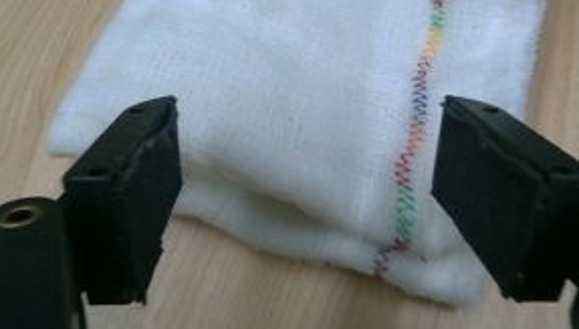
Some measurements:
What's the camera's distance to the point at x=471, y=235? About 9.0cm.
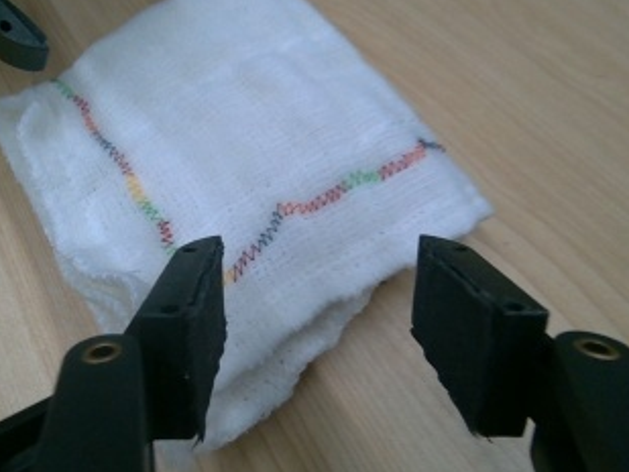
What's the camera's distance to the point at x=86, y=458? About 4.6cm.
